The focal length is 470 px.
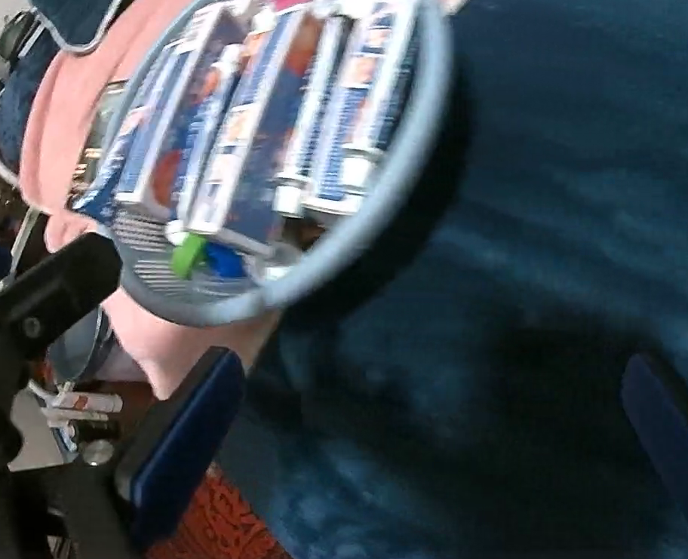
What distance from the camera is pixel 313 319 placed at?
10.41 inches

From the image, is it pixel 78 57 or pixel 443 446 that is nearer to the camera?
pixel 443 446

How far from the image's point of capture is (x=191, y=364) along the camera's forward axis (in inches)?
12.24

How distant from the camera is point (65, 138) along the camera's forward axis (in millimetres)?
486

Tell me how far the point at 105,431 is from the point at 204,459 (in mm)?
1139

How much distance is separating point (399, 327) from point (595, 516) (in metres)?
0.14

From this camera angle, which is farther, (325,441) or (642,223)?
(325,441)

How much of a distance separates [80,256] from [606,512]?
21.9cm

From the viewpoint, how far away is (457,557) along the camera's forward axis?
0.19 m

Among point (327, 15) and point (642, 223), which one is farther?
point (327, 15)

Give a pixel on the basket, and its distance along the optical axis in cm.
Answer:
(442, 82), 18.1 cm

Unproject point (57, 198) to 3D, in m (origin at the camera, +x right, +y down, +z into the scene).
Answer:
(-0.349, -0.084, 0.476)

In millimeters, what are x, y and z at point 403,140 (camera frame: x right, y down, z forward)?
(23, -56, 181)

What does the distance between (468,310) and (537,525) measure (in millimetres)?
111

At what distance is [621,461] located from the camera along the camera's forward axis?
0.548ft

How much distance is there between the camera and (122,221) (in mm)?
283

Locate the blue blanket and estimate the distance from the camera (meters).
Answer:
(584, 241), 0.196 meters

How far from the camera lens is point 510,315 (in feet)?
0.68

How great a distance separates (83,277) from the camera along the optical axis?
0.333ft
